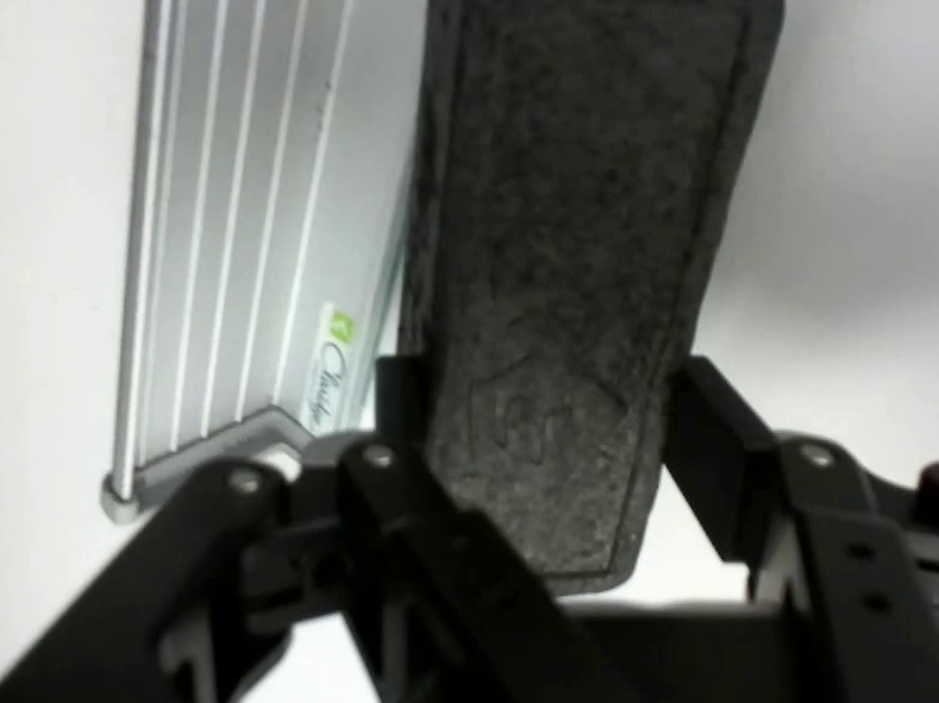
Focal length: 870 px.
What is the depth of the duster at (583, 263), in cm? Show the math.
True span ≈ 5.0 cm
Opposite edges: (407, 240), (709, 280)
Apparent span = √((709 − 407)² + (280 − 240)²) = 305 px
Depth = focal length × true span ÷ apparent span = 870 × 5.0 ÷ 305 = 14.3 cm
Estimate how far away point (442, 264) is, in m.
0.143
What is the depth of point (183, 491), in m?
0.115
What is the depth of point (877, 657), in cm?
7.8
